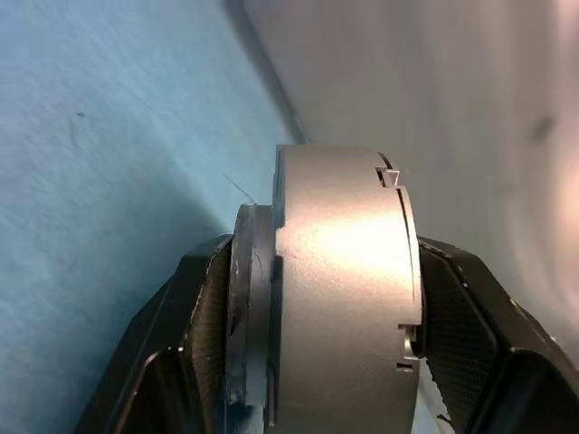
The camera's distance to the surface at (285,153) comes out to 3.7 inches.
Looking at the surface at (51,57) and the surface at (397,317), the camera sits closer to the surface at (397,317).
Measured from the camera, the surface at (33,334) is 2.7 inches away.
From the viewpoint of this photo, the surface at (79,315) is 3.0 inches away.
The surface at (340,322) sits 2.8 inches from the camera.
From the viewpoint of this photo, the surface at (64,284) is 3.0 inches away.
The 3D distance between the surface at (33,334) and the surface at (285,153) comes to 2.6 inches.
